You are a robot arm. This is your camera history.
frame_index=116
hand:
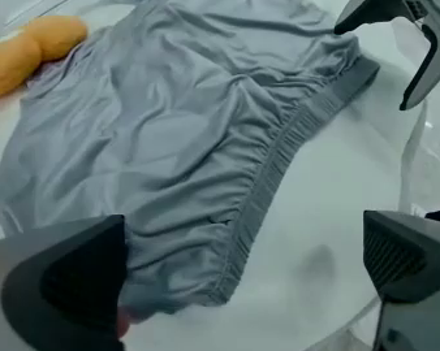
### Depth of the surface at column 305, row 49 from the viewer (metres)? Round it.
~0.19 m

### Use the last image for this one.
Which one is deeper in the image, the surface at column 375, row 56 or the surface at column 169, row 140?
the surface at column 375, row 56

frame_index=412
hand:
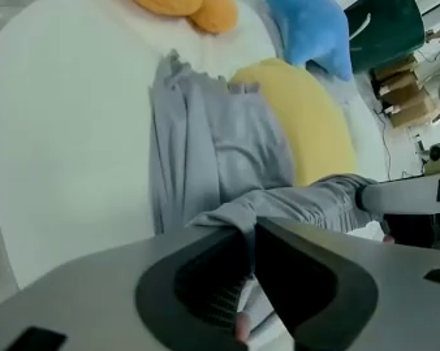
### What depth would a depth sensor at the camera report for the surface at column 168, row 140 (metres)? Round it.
~0.18 m

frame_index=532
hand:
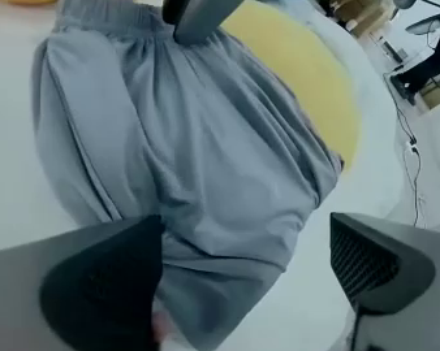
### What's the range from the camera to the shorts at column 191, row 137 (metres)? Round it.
~0.14 m

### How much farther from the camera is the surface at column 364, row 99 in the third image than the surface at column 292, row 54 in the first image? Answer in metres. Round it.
0.13 m

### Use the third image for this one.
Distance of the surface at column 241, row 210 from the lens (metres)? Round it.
~0.14 m

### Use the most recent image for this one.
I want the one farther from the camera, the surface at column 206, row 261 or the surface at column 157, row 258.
the surface at column 206, row 261

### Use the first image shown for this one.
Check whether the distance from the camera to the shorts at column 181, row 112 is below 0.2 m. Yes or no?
yes

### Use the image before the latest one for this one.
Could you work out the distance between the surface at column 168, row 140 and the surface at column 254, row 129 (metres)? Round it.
~0.11 m

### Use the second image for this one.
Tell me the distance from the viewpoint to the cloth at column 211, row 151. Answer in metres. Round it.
~0.20 m

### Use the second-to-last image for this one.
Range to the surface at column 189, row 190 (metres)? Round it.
~0.18 m

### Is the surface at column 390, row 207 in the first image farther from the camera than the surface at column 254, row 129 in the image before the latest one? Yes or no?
no

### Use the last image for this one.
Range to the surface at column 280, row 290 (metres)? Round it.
~0.16 m

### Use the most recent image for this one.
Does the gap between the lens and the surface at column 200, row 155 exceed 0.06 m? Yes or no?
yes

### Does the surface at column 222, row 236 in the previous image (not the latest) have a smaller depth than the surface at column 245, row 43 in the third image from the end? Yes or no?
yes

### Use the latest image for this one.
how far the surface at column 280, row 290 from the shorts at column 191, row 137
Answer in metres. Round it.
~0.15 m

